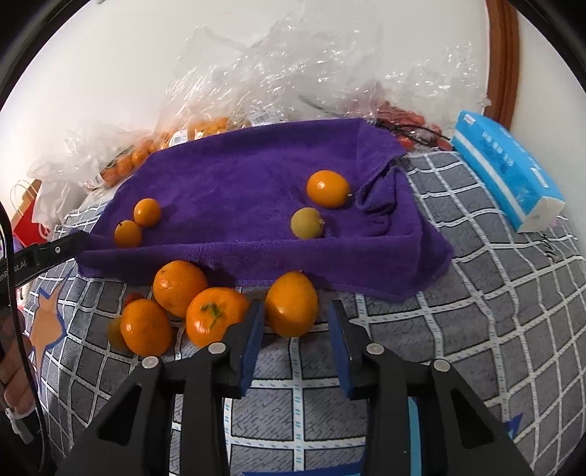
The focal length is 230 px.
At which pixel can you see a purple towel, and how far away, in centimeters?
[234,190], 23.2 centimeters

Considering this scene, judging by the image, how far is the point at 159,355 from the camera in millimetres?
125

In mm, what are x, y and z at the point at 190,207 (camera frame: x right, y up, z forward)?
(-116, 46, 225)

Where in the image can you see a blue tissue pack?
(507,161)

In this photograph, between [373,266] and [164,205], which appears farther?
[164,205]

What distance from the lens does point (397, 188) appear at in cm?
15.9

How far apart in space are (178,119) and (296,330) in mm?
402

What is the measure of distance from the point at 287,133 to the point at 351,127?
8.2 centimetres

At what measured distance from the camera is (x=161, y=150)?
0.284 metres

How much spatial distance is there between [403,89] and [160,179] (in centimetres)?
40.9

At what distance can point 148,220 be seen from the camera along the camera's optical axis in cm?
20.3

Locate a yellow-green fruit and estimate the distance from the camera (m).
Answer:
[307, 223], 0.163 m

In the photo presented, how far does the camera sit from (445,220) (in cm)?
17.5

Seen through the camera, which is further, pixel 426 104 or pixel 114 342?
pixel 426 104

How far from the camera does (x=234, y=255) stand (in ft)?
0.455

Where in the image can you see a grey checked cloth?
(494, 315)

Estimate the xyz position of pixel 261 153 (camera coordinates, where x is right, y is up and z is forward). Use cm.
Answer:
(-4.7, 12.5, 27.3)

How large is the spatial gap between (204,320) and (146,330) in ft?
0.168

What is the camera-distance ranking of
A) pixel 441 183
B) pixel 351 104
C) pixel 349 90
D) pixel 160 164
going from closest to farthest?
1. pixel 441 183
2. pixel 349 90
3. pixel 351 104
4. pixel 160 164

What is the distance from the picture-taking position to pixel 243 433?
9.6 cm

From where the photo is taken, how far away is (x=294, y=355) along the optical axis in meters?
0.125
